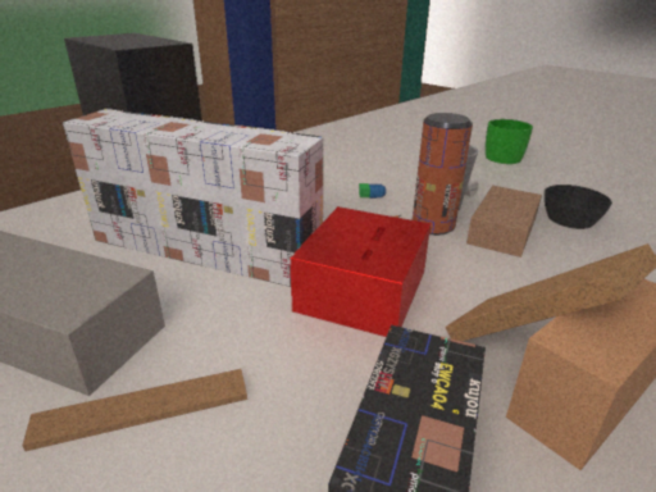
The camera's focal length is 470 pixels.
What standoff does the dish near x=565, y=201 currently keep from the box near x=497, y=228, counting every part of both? 0.6 centimeters
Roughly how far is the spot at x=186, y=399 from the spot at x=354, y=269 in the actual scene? 16.0 centimeters
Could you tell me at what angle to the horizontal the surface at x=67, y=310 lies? 0 deg
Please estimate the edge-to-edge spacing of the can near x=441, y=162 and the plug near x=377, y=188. 6.9 centimeters
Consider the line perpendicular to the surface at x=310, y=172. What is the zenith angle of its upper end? 90 deg
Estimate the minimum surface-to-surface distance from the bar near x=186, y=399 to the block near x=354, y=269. 8.4 centimeters
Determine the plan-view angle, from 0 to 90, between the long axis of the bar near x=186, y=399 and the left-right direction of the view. 18 deg
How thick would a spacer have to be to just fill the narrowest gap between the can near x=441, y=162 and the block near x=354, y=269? 8.1 centimeters
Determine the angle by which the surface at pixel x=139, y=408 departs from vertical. 90 deg
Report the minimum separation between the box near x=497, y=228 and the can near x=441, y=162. 2.0 centimeters
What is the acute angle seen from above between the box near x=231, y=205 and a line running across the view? 21 deg
